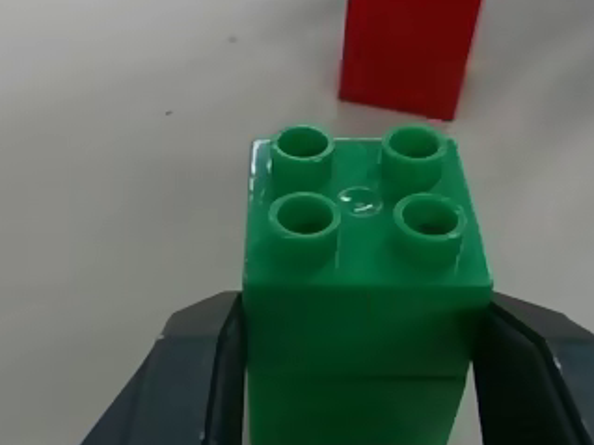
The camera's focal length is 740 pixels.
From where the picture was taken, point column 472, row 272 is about 9.3 cm away.
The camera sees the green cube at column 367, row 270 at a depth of 9.3 cm.
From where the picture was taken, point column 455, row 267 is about 9.4 cm away.
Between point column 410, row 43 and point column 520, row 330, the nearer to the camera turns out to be point column 520, row 330.
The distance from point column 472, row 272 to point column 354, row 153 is 2.9 cm.
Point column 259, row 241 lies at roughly 9.7 cm from the camera.
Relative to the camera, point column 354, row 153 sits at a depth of 11.3 cm.
